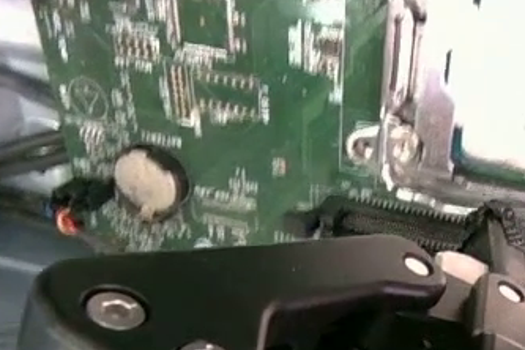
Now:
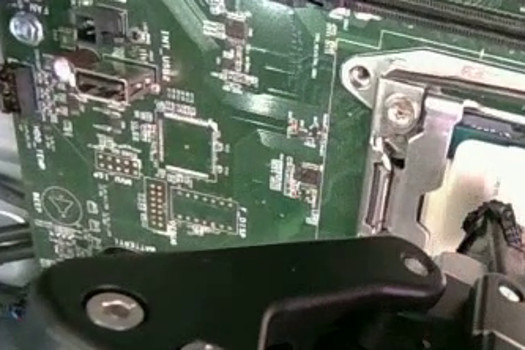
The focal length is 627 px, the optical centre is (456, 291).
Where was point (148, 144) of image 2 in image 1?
[164, 21]
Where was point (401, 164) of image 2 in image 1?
[423, 18]
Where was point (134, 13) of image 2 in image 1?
out of view
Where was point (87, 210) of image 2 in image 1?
[112, 102]
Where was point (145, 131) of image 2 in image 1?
[160, 7]
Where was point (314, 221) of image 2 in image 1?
[338, 98]
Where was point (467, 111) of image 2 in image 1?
out of view
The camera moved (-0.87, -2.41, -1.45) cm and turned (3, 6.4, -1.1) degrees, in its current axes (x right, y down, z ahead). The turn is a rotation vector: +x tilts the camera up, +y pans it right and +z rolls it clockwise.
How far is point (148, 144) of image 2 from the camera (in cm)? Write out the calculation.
Match in image 1: (164, 21)
Lens distortion: small
Corrected for the turn = (164, 21) rotated by (-3, -6.4, 1.1) degrees = (87, 38)
Parallax in y = 38 − 144 = -106 px
Pixels from centre = 38 − 291 = -253 px
Depth = (focal length × move down − pixels from centre × move ahead) / parallax = (627 × (-2.41) − (-253) × (-1.45)) / (-106) = (-1511.07 − 366.85) / (-106) = -1877.92 / (-106) = 17.7 cm
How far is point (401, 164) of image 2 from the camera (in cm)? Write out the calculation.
Match in image 1: (423, 18)
Lens distortion: small
Corrected for the turn = (423, 18) rotated by (-3, -6.4, 1.1) degrees = (358, 52)
Parallax in y = 52 − 164 = -112 px
Pixels from centre = 52 − 291 = -239 px
Depth = (focal length × move down − pixels from centre × move ahead) / parallax = (627 × (-2.41) − (-239) × (-1.45)) / (-112) = (-1511.07 − 346.55) / (-112) = -1857.62 / (-112) = 16.6 cm
